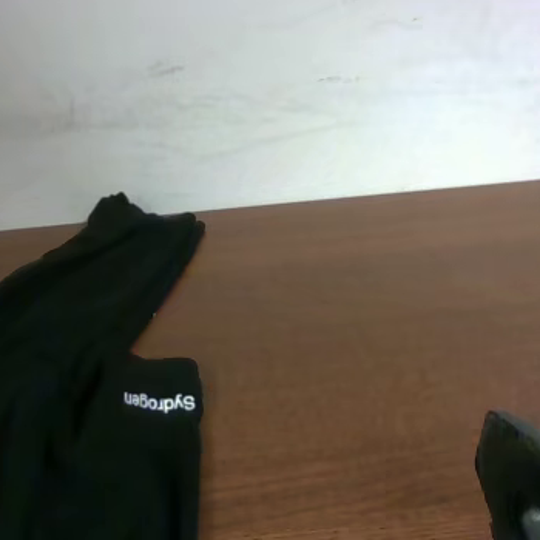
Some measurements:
Q1. does the gripper need to shift right to line up with the black garment at pixel (x=30, y=364)
A1. no

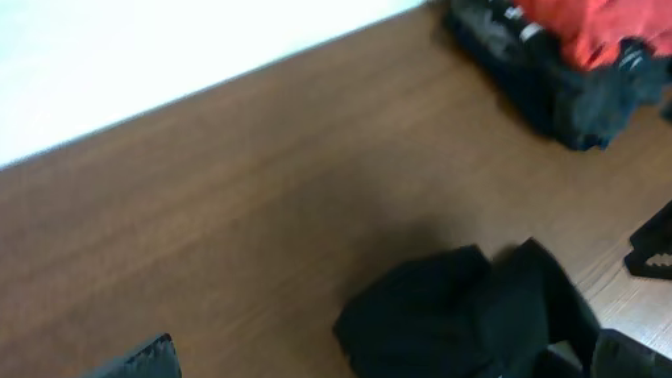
Q2. does the gripper need to shift right to line up with the black garment at pixel (x=447, y=332)
A2. yes

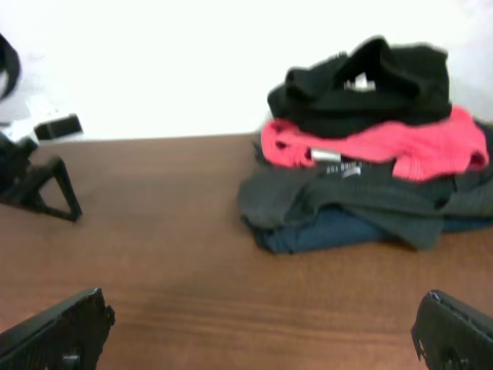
Q3. does the gripper need to shift right to line up with the cloth at pixel (x=440, y=148)
A3. yes

